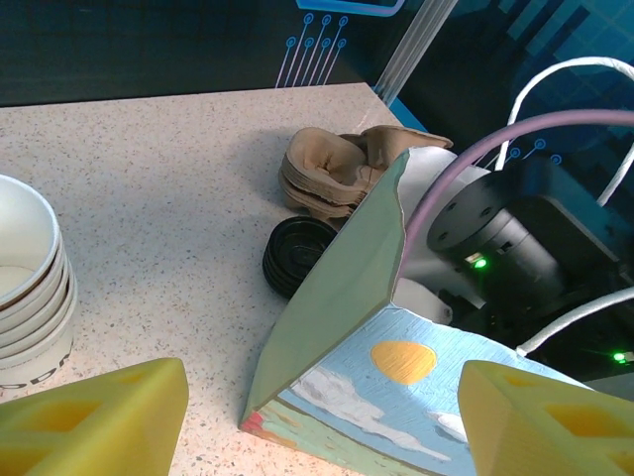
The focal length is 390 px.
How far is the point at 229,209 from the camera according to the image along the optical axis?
0.485m

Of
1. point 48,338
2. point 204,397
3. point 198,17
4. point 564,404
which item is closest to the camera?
point 564,404

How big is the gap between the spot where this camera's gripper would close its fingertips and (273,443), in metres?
0.306

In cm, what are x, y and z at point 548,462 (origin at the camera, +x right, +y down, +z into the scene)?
(3.6, 3.5, 5.9)

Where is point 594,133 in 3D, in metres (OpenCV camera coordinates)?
(0.424, -0.159, 0.582)

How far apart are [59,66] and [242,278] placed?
0.327m

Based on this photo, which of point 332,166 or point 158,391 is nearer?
point 158,391

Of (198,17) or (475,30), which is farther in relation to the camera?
(475,30)

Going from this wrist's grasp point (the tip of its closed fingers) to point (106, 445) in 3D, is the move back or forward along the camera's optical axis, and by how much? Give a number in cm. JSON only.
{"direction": "back", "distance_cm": 3.2}

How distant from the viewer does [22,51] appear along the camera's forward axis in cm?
41.3

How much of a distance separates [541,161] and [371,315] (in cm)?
11.0

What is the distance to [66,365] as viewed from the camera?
0.327m

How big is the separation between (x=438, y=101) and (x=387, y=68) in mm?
127

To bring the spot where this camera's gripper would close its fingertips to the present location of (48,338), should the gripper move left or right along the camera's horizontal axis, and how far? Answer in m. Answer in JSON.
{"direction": "left", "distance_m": 0.170}

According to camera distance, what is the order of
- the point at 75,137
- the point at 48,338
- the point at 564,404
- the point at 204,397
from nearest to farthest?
the point at 564,404 < the point at 48,338 < the point at 204,397 < the point at 75,137

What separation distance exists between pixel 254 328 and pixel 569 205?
321mm

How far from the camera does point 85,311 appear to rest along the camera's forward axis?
1.168 ft

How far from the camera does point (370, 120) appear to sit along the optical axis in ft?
2.390

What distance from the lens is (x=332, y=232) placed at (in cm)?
45.2

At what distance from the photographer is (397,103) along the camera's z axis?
0.831 metres

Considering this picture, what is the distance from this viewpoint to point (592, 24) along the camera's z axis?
55.1 cm

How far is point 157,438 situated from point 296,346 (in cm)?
15.7

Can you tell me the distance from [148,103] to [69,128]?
0.111 m

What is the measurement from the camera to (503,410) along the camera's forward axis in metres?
0.072

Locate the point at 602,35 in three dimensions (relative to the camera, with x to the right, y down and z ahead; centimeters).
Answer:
(40.8, -28.8, 54.5)

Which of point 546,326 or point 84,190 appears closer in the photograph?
point 546,326

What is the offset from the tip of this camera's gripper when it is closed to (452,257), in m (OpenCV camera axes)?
(0.064, -0.025, 0.094)
